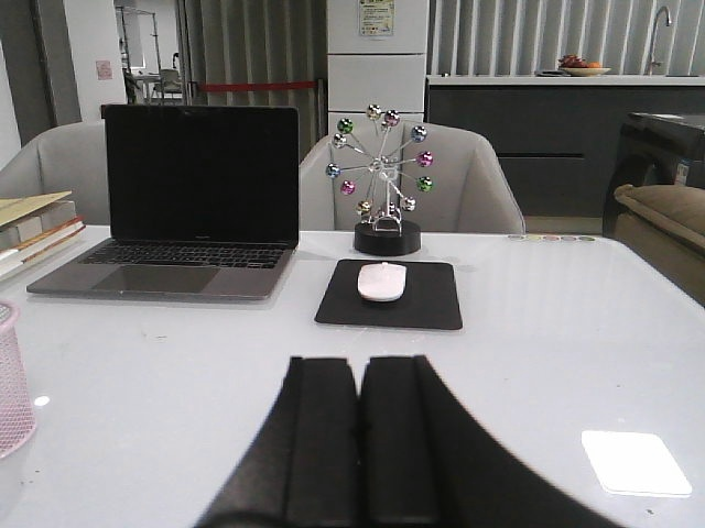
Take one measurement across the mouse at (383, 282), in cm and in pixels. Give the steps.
Physical size ≈ 5.7 cm
Edges: (357, 282), (404, 282)
Size in the image = 404 − 357 = 47 px
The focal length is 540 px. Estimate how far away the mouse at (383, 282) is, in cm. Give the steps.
Depth = focal length × physical size ÷ size in the image = 540 × 5.7 ÷ 47 = 65.5 cm
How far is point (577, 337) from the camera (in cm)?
57.7
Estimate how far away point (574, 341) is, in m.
0.57
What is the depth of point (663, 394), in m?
0.48
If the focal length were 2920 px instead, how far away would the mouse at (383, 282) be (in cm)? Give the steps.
Depth = focal length × physical size ÷ size in the image = 2920 × 5.7 ÷ 47 = 354.1 cm
